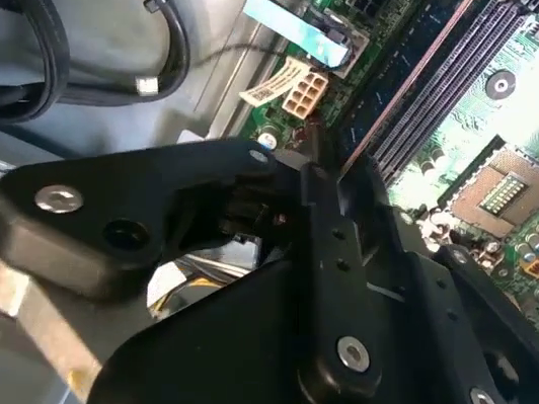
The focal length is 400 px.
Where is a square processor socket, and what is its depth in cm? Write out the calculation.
Position in the image: (510, 187)
Edges: (475, 225), (532, 162)
Size in pixels = sqrt((532 - 475)^2 + (225 - 162)^2) = 85 px
Physical size: about 3.9 cm
Depth = focal length * physical size / size in pixels = 400 * 3.9 / 85 = 18.4 cm
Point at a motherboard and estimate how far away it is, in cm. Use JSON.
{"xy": [491, 87], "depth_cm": 15.8}
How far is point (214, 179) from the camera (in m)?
0.091
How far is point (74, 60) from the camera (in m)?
0.166
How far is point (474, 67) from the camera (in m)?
0.149
